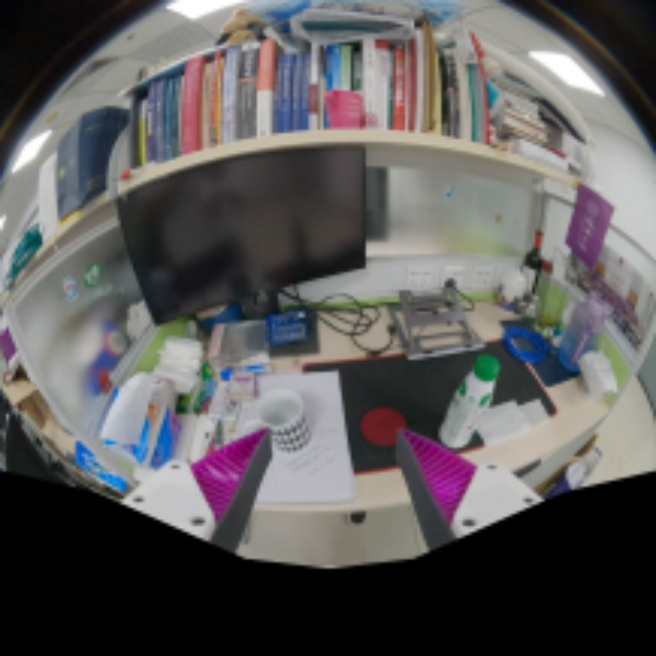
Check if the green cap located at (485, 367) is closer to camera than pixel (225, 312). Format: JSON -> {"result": true}
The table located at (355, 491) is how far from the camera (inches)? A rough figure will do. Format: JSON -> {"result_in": 15}
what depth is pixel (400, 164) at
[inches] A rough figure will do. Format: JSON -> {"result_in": 23}
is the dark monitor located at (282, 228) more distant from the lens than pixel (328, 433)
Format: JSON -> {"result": true}
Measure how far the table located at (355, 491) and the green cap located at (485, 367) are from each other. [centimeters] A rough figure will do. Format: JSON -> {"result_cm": 29}
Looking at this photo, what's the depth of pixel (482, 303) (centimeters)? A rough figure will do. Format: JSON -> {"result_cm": 80}
